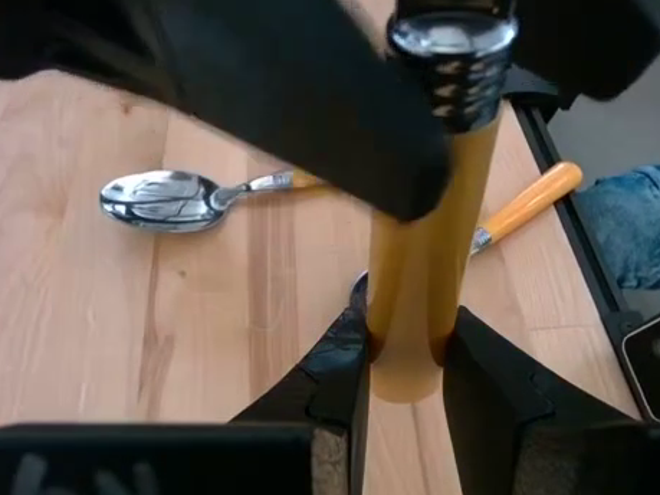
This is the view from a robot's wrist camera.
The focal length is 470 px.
the surface at (555,312) or the surface at (383,253) farther away = surface at (555,312)
the surface at (496,402) or the surface at (48,138) farther away = surface at (48,138)
the surface at (263,233) or the surface at (388,464) farther away = surface at (263,233)
the surface at (332,297) / the surface at (555,312) distance (centimeters) = 12.2
the surface at (332,297) camera range (centimeters) = 24.1
3D dist the surface at (48,138) to the surface at (388,464) (centimeters) = 26.3
